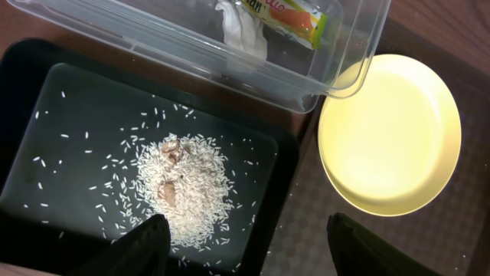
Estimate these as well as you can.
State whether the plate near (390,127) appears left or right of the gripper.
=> right
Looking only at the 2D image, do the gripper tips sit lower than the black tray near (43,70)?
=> yes
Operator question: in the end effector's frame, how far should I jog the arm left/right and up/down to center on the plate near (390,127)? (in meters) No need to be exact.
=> right by 0.18 meters; down by 0.05 meters
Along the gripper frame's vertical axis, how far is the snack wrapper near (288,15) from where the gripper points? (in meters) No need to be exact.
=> up by 0.07 meters
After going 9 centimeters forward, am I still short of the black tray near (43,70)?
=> yes
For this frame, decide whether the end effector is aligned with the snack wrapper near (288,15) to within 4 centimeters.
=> no
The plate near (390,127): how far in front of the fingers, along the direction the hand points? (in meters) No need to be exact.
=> approx. 0.21 meters
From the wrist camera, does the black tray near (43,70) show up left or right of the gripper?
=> left
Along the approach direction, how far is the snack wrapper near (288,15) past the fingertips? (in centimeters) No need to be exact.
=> approx. 22 centimeters
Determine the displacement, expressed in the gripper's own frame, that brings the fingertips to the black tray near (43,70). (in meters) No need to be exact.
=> left by 0.20 meters; up by 0.03 meters; forward by 0.17 meters
